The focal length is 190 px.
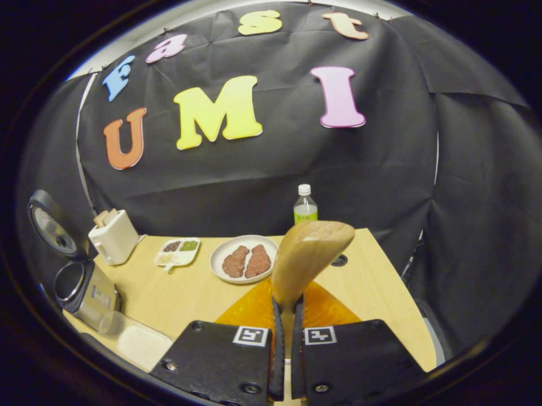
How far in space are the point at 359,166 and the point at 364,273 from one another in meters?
0.45

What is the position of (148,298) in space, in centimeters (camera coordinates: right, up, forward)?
(-34.9, -29.5, 34.6)

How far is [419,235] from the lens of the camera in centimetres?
68.2

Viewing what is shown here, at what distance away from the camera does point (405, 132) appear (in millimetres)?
532

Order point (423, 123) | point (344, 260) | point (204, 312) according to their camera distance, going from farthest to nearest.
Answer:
point (423, 123) → point (344, 260) → point (204, 312)

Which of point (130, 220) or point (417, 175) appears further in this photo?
point (130, 220)

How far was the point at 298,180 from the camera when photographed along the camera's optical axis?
658mm

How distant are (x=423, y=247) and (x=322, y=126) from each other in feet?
2.70

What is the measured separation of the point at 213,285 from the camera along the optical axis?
406 mm

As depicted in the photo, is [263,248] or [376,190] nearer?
[263,248]

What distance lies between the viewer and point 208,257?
0.52 metres

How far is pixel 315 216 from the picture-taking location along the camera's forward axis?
1.467ft

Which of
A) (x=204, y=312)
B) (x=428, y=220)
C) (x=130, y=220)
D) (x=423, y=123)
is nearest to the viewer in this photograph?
(x=204, y=312)

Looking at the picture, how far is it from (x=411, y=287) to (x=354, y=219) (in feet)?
2.09

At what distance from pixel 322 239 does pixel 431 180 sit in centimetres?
86.7

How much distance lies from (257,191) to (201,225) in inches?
12.07

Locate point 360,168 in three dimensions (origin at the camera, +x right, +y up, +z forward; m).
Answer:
(0.339, 0.153, 0.621)

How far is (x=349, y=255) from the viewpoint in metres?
0.44

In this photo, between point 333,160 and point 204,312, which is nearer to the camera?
point 204,312

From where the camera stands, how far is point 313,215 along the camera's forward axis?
0.44 meters

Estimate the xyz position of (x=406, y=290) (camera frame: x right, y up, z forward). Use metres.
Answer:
(0.297, -0.219, 0.270)

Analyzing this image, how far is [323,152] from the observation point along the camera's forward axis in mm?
614

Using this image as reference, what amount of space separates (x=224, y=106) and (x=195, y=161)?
27.3cm
